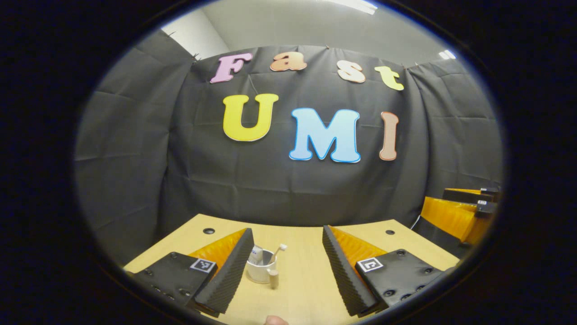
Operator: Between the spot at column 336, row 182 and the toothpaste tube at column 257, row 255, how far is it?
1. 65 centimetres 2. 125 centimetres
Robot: 1
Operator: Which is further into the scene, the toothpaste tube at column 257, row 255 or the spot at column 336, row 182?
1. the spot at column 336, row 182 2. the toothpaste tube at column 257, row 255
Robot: 1
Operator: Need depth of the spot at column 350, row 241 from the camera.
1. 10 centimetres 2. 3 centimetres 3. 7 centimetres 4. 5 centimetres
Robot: 1
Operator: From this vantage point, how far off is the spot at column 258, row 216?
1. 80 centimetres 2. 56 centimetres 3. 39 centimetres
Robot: 1
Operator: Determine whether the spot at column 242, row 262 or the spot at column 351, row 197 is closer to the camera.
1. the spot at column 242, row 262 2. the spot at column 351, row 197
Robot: 1
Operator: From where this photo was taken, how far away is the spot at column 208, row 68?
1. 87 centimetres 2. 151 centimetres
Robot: 1
